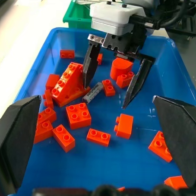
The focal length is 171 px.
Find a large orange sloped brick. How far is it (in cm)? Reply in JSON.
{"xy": [68, 83], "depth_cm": 24.7}
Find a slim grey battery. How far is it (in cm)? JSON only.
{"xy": [93, 93], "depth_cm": 26.2}
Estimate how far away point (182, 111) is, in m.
0.074
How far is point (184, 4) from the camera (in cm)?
15.4
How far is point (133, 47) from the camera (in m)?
0.209
